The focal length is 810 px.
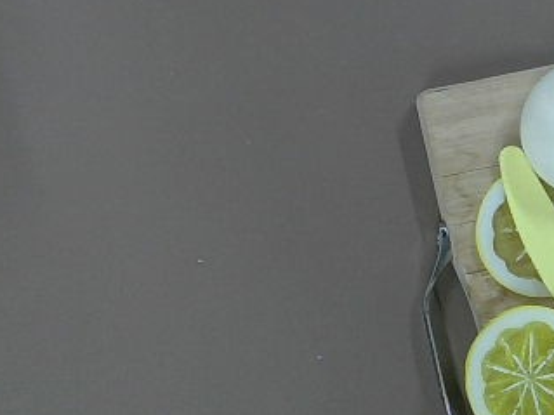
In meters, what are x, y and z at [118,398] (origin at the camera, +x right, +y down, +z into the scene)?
(-0.070, 0.085, 0.376)

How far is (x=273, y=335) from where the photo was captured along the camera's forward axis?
0.375 meters

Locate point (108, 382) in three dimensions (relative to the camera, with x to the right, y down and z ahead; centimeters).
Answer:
(-7.5, 7.8, 37.7)

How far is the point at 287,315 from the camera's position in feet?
1.230

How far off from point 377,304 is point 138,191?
4.79 inches

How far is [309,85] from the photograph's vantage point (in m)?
0.377

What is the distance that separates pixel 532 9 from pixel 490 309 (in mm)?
144

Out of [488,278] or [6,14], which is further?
[6,14]

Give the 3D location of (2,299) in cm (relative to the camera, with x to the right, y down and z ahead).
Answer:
(-12.3, 4.1, 37.9)

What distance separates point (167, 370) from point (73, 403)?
0.043 metres

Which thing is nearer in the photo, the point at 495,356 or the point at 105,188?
the point at 495,356

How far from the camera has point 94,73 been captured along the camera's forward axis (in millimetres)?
380

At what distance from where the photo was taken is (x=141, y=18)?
0.380 meters

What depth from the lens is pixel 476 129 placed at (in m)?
0.357

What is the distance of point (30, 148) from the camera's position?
380 millimetres

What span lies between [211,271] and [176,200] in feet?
0.119

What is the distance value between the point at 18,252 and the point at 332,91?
0.161 meters

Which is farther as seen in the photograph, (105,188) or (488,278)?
(105,188)

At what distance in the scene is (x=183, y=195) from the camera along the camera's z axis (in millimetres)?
377

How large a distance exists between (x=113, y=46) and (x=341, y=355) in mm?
178

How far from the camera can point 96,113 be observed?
0.380 m
